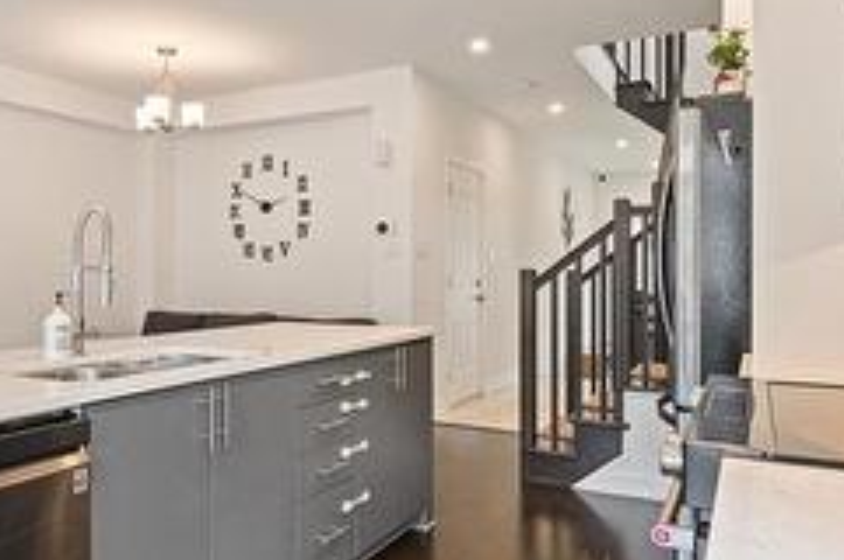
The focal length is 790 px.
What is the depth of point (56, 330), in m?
2.316
